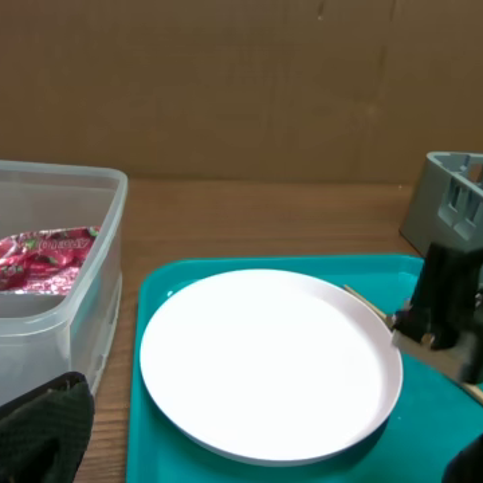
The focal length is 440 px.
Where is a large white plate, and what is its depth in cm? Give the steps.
Pixel: (273, 368)
Opposite edges: (141, 367), (401, 367)
Apparent size = 401 - 141 = 260 px
Physical size: about 18.3 cm
Depth = focal length * physical size / apparent size = 440 * 18.3 / 260 = 31.0 cm
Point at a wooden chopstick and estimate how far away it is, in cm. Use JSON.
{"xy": [479, 396], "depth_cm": 32.4}
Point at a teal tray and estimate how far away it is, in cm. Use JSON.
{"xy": [438, 420], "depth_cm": 30.5}
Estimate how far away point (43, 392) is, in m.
0.080
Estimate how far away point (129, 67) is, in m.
0.520
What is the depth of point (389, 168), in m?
0.682
